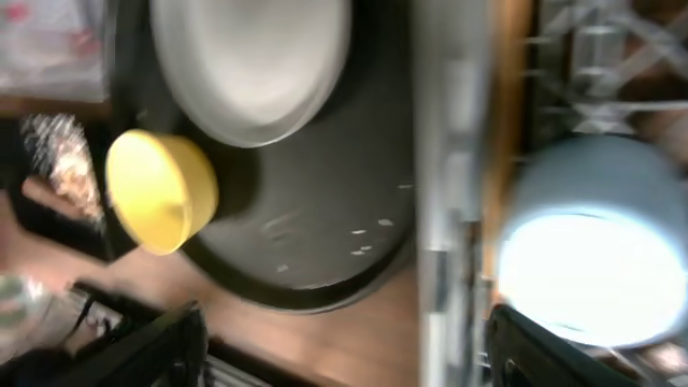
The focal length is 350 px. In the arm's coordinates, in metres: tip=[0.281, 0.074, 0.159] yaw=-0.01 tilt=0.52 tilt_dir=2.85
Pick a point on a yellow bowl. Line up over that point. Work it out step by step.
Yellow bowl: at (161, 178)
Going straight down, the gripper lands at: (415, 234)
Gap right in the picture ≈ -0.301 m
Gap up in the picture ≈ -0.032 m, after correcting for the viewing angle (in raw pixels, the point is above the landing spot)
Picture right, in the arm's axes = (cos(yaw), sin(yaw)) = (cos(-0.01), sin(-0.01)) = (1.000, -0.010)
Picture up, in the arm's axes = (-sin(yaw), cos(yaw)) = (0.010, 1.000)
Move = gap right * picture right + gap up * picture up = -0.301 * (1.000, -0.010) + (-0.032) * (0.010, 1.000) = (-0.301, -0.029) m
New position = tip + move = (0.281, 0.074) + (-0.301, -0.029) = (-0.020, 0.045) m
Distance to move = sqrt((-0.301)^2 + (-0.029)^2) = 0.302 m
Lined up before moving (within 0.02 m)? 0.302 >= 0.02, so no
